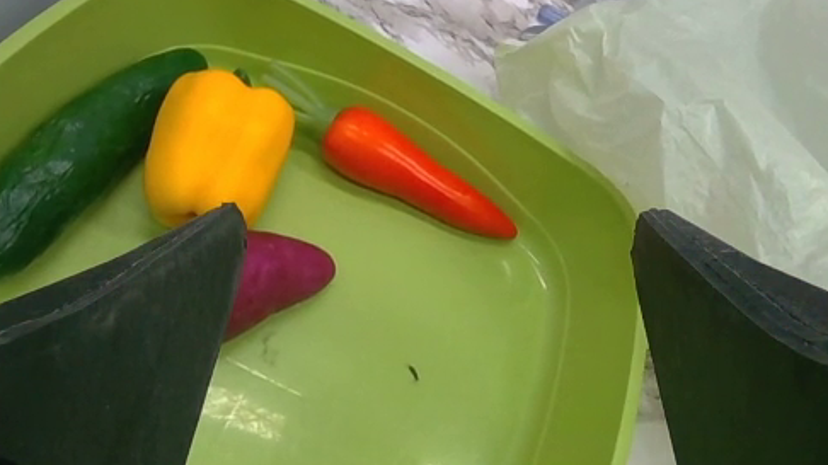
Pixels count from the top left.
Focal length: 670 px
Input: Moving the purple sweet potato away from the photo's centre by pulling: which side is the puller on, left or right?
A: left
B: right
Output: A
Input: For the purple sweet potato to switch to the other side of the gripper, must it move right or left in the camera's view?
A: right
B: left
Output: A
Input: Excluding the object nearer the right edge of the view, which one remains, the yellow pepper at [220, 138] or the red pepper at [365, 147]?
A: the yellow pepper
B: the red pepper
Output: A
